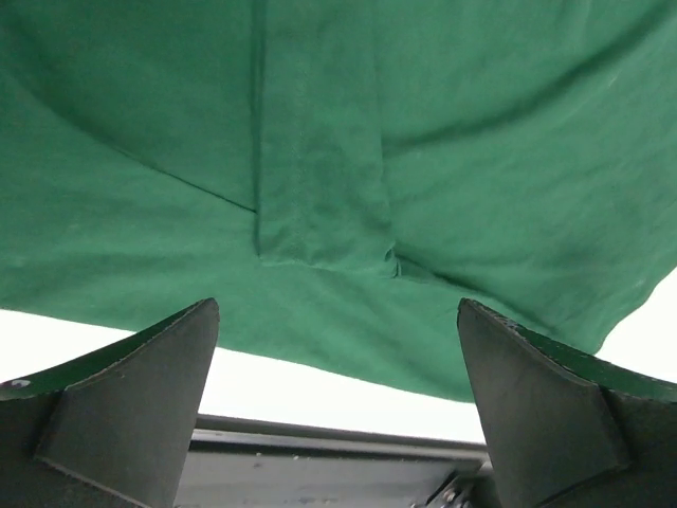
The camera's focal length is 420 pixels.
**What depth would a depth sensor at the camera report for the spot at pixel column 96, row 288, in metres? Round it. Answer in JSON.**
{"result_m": 0.20}

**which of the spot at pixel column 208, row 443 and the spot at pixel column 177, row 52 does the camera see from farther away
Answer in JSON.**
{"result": "spot at pixel column 208, row 443"}

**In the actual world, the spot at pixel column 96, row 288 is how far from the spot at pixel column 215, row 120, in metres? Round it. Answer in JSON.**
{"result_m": 0.10}

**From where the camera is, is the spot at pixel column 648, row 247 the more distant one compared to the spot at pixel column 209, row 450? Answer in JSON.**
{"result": true}

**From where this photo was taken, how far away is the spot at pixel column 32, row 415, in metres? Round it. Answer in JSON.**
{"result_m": 0.06}

